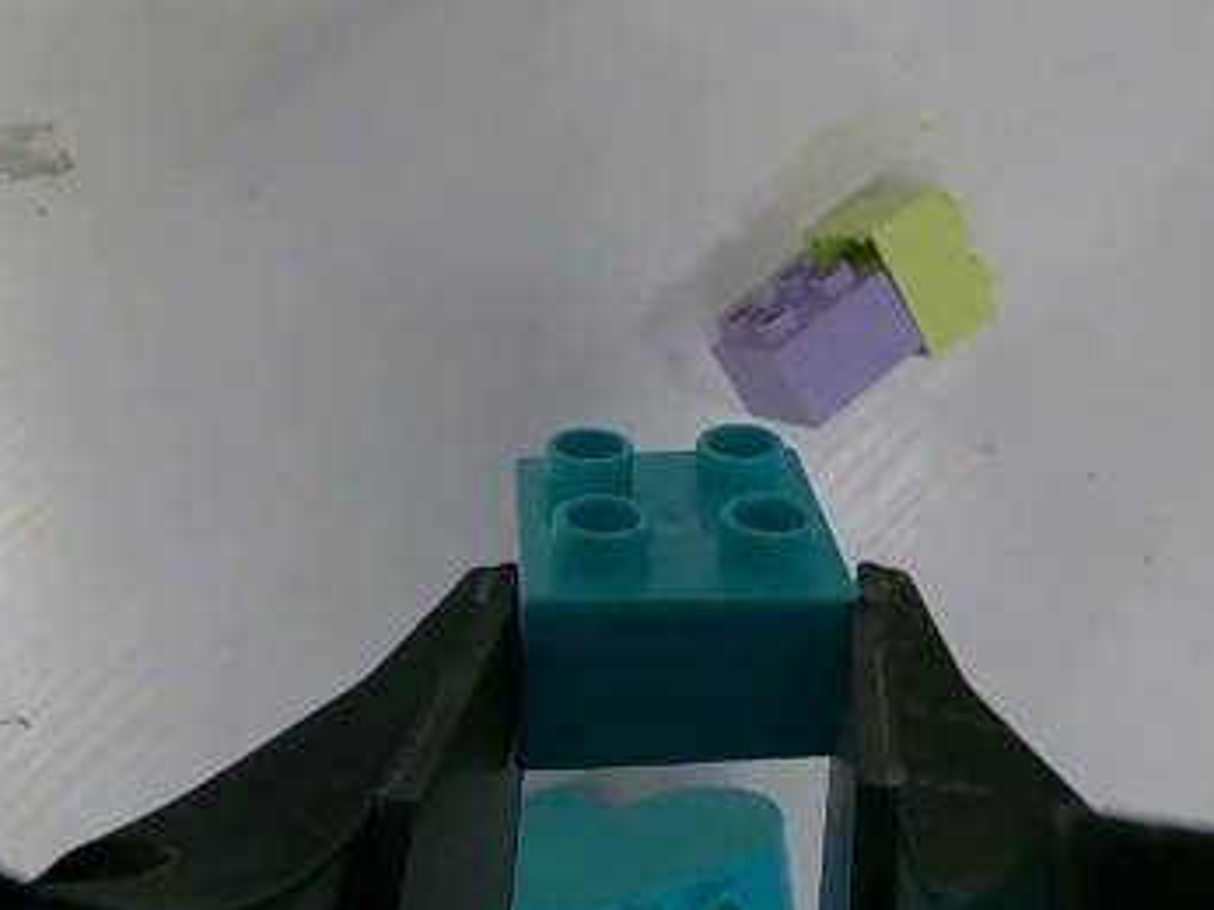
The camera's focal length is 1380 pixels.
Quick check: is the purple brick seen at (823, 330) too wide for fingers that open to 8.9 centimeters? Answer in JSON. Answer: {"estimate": false}
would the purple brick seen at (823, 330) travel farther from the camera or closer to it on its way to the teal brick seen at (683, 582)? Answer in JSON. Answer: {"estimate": "closer"}
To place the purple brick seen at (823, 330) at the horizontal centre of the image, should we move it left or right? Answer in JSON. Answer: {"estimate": "left"}
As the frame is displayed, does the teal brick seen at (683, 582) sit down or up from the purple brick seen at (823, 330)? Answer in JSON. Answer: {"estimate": "down"}
